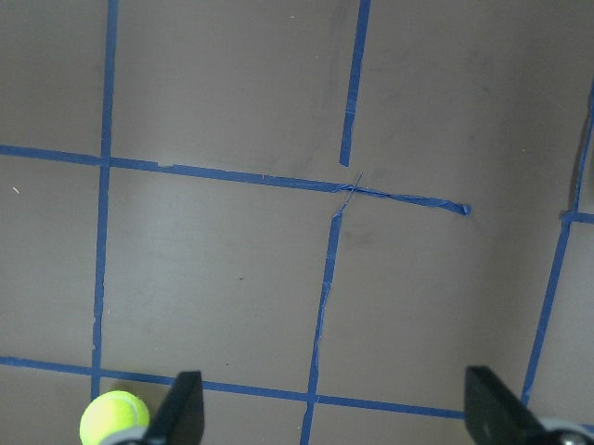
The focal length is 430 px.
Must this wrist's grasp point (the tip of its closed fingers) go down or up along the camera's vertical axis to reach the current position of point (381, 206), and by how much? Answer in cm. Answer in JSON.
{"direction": "up", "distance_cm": 7.6}

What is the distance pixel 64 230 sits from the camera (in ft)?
1.489

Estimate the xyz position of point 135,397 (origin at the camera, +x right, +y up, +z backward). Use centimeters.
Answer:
(-17.5, -18.7, -46.3)

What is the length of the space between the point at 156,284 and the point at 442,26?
38.9cm

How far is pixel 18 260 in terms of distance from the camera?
460 mm

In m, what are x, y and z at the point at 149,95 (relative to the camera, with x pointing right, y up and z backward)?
(-0.148, 0.129, -0.429)

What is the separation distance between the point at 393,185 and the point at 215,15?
242 millimetres

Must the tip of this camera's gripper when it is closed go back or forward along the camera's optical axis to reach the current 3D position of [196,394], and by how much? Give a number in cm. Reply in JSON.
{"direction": "back", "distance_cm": 2.5}

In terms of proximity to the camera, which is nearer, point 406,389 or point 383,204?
point 383,204

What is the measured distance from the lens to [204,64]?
0.423 metres

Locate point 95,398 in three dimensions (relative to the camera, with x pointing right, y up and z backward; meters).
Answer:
(-0.229, -0.197, -0.486)

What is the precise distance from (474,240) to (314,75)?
0.772ft

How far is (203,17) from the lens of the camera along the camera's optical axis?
416 mm

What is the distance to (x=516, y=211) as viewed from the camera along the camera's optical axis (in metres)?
0.442

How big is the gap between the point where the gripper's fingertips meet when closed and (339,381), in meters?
0.339

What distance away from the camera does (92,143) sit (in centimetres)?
43.8

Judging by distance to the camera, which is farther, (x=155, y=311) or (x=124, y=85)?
(x=155, y=311)

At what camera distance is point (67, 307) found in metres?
0.468

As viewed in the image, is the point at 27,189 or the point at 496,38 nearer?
the point at 496,38

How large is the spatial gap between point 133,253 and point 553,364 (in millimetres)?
470

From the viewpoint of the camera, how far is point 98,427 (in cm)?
42.4

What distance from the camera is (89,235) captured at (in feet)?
1.491

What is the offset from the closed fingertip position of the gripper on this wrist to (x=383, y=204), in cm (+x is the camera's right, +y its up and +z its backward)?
(7.6, 7.8, -28.3)

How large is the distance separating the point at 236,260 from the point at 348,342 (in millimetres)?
151

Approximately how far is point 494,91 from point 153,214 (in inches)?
14.36
